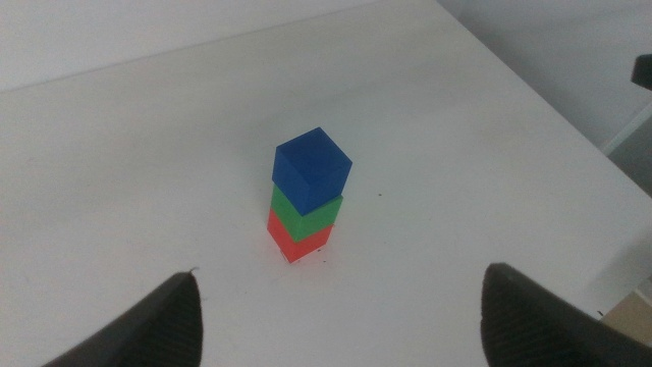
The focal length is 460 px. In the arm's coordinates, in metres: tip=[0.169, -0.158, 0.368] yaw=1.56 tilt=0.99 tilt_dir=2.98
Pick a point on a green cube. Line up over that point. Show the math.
Green cube: pixel (302, 225)
Going straight down, the gripper lands: below the picture
Error right in the picture ≈ 0.032 m
Error up in the picture ≈ 0.177 m
Picture right, in the arm's axes = (cos(yaw), sin(yaw)) = (cos(1.56), sin(1.56)) = (0.011, 1.000)
Picture up, in the arm's axes = (-sin(yaw), cos(yaw)) = (-1.000, 0.011)
Move = error right × picture right + error up × picture up = 0.032 × (0.011, 1.000) + 0.177 × (-1.000, 0.011) = (-0.177, 0.034) m
New position = tip + move = (0.169, -0.158) + (-0.177, 0.034) = (-0.008, -0.124) m
Distance to move = √((-0.177)² + 0.034²) = 0.180 m
Already lined up (within 0.02 m)? 0.180 ≥ 0.02, so no
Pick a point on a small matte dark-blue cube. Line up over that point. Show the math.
Small matte dark-blue cube: pixel (313, 163)
Going straight down, the gripper lands: below the picture
Error right in the picture ≈ 0.031 m
Error up in the picture ≈ 0.202 m
Picture right, in the arm's axes = (cos(yaw), sin(yaw)) = (cos(1.56), sin(1.56)) = (0.011, 1.000)
Picture up, in the arm's axes = (-sin(yaw), cos(yaw)) = (-1.000, 0.011)
Move = error right × picture right + error up × picture up = 0.031 × (0.011, 1.000) + 0.202 × (-1.000, 0.011) = (-0.202, 0.033) m
New position = tip + move = (0.169, -0.158) + (-0.202, 0.033) = (-0.033, -0.125) m
Distance to move = √((-0.202)² + 0.033²) = 0.205 m
Already lined up (within 0.02 m)? 0.205 ≥ 0.02, so no
